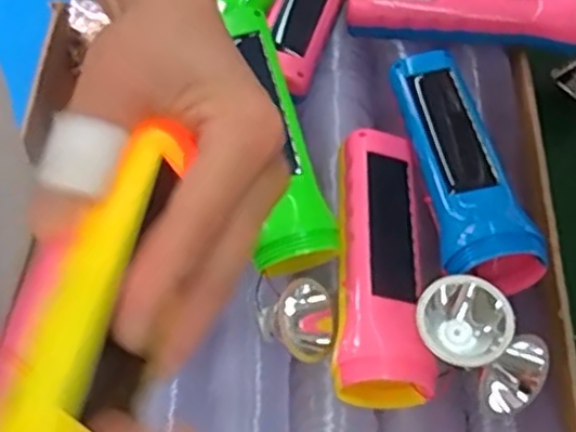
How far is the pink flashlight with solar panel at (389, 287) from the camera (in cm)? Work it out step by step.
Edges: (355, 130), (389, 408)
Real span ~ 15.5 cm
Span in pixels = sqrt((389 - 355)**2 + (408 - 130)**2) = 280 px
Focal length ~ 700 px
Depth = focal length * real span / span in pixels = 700 * 15.5 / 280 = 38.8 cm
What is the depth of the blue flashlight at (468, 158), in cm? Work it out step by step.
Edges: (396, 61), (514, 294)
Real span ~ 14.9 cm
Span in pixels = sqrt((514 - 396)**2 + (294 - 61)**2) = 261 px
Depth = focal length * real span / span in pixels = 700 * 14.9 / 261 = 40.0 cm
